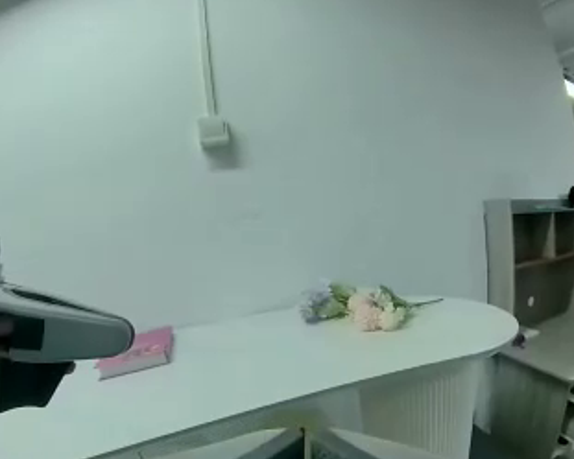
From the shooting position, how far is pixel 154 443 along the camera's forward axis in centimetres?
26.2

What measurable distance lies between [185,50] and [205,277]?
73.7 centimetres

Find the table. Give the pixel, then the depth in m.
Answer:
(272,358), 0.464 m

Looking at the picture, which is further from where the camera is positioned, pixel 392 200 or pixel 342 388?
pixel 392 200

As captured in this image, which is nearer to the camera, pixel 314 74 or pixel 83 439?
pixel 83 439

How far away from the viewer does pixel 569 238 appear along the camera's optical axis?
3.328 feet

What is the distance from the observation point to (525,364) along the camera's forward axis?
74.6 centimetres

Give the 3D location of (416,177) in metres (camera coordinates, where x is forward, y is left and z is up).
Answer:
(0.961, -0.456, 0.199)

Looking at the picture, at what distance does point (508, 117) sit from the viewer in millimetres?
1087

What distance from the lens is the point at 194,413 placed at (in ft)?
1.03

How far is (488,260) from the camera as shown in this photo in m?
1.00

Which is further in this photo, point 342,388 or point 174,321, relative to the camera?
point 174,321

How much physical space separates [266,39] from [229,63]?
0.16 meters

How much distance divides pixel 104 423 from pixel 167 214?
0.60 metres

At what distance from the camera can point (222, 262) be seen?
2.700 ft

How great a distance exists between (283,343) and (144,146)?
702 millimetres

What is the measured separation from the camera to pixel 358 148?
0.93 meters

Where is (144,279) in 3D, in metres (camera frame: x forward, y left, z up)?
(0.781, 0.422, -0.133)
